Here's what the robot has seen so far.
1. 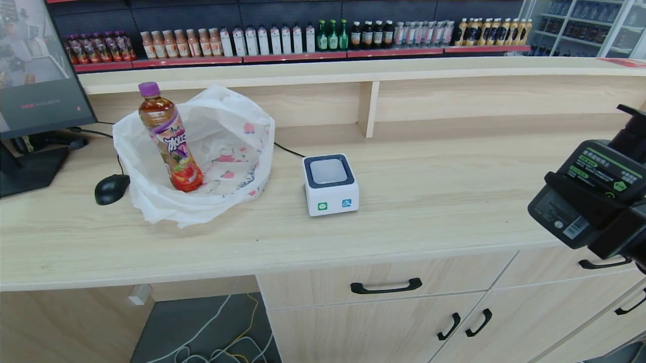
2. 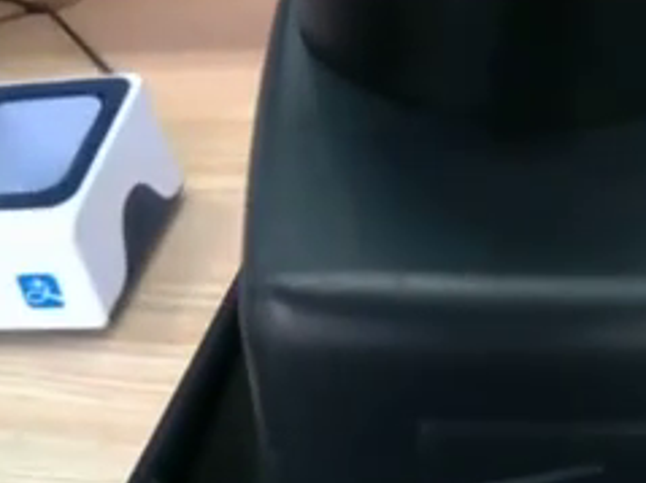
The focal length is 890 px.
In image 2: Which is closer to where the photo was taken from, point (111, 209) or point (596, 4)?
point (596, 4)
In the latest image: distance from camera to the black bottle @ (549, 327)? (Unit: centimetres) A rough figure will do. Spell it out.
five centimetres
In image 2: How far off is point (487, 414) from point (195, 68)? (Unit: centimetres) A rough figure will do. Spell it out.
fifty-four centimetres
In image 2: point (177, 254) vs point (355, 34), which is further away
point (177, 254)
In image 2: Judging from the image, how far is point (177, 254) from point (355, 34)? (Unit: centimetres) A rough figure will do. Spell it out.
thirty-seven centimetres
